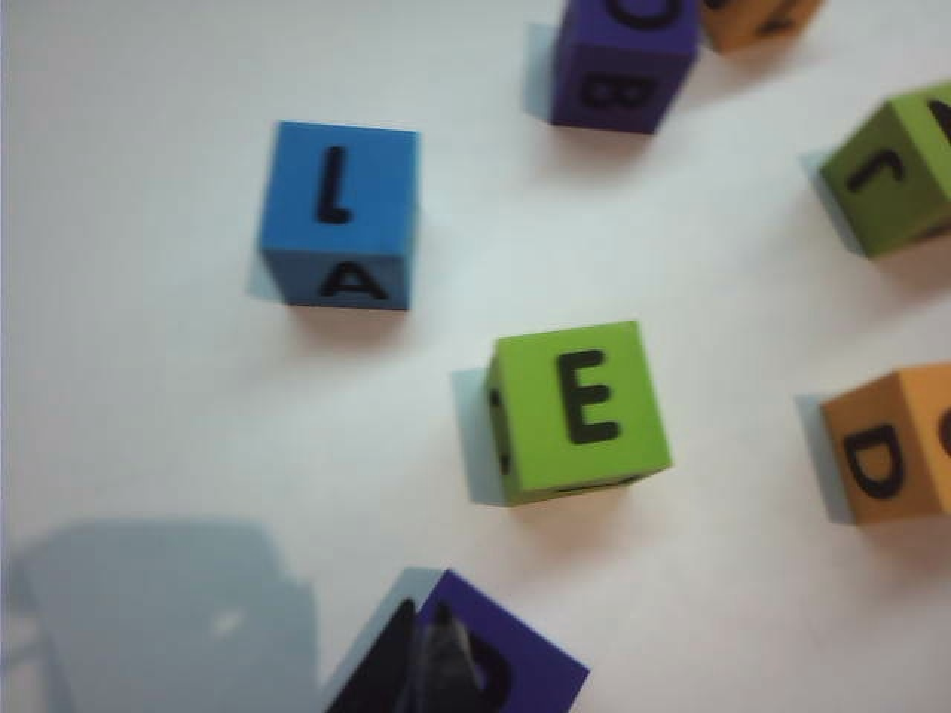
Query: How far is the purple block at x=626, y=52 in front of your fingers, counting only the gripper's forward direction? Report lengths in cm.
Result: about 22.9 cm
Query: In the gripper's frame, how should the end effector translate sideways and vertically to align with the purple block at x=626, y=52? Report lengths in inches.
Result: 2.4 in right / 2.2 in up
